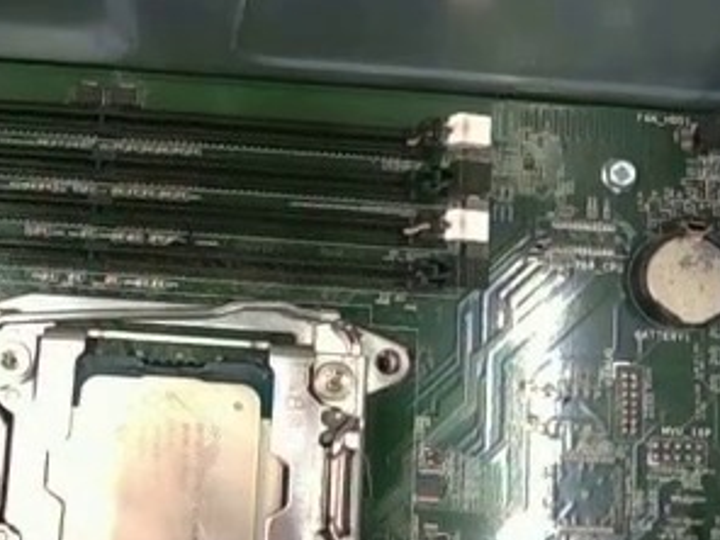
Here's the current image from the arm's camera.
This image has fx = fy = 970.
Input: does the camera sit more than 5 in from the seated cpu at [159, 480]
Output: Yes
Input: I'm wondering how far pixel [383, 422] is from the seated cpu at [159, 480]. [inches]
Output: Just about 2.0 in.
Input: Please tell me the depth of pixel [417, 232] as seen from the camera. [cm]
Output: Around 21.5 cm.
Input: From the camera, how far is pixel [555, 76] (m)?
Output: 0.225 m, roughly.
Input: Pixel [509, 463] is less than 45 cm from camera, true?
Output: Yes
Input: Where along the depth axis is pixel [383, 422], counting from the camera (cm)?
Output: 21.7 cm from the camera.
